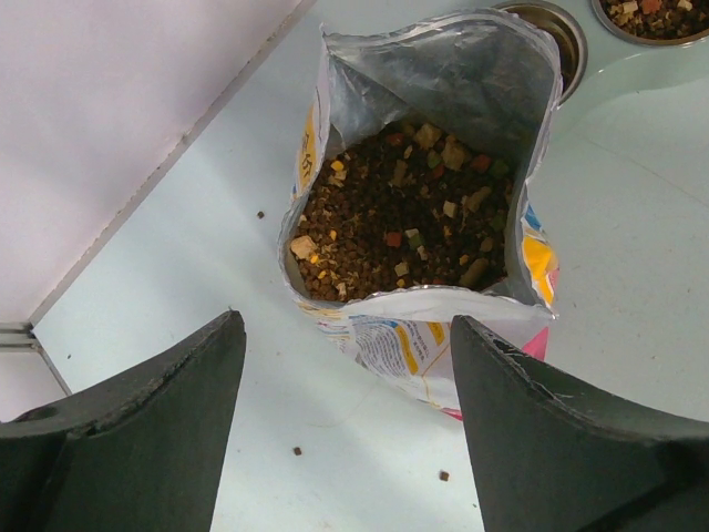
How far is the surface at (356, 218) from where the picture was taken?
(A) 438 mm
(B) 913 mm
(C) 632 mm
A
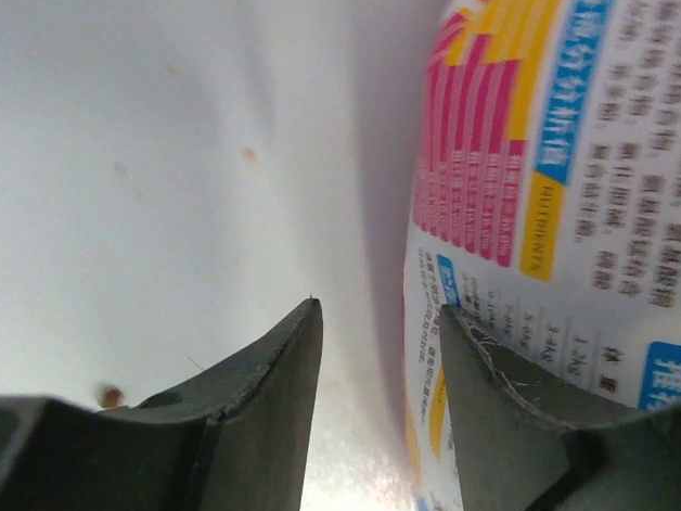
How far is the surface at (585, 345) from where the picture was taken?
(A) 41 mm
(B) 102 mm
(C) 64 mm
B
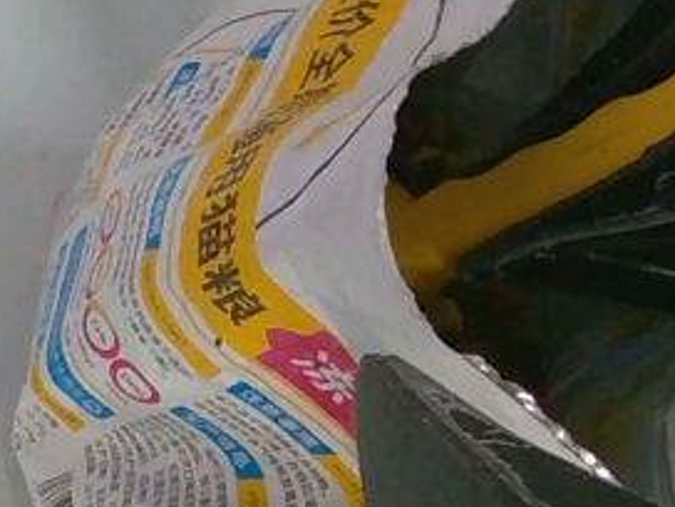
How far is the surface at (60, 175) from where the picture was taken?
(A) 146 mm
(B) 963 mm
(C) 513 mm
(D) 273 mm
C
